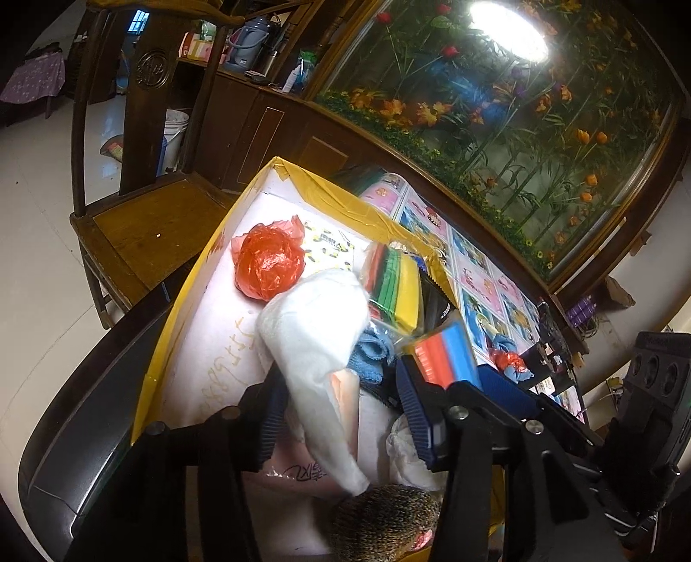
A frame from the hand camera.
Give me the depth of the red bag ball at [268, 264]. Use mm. 151 mm.
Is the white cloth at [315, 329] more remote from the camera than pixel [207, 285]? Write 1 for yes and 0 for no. 0
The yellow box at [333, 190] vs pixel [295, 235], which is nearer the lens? Pixel [295, 235].
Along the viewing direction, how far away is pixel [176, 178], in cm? 62.3 cm.
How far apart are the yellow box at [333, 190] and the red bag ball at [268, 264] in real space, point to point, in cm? 15.5 cm.
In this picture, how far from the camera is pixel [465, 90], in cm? 93.0 cm.
